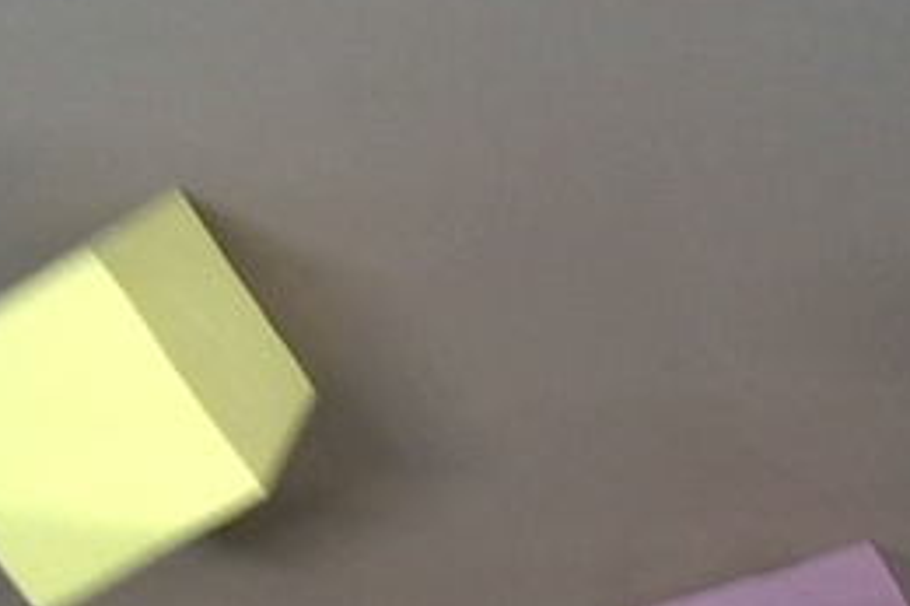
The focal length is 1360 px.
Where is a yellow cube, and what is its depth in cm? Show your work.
Pixel: (113, 408)
Edges: (23, 285), (182, 541)
Span in pixels = sqrt((182 - 23)^2 + (541 - 285)^2) = 301 px
True span ≈ 6.1 cm
Distance from the camera = focal length * true span / span in pixels = 1360 * 6.1 / 301 = 27.6 cm
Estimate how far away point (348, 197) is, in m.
0.326
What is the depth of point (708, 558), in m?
0.355
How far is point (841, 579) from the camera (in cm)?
34.0
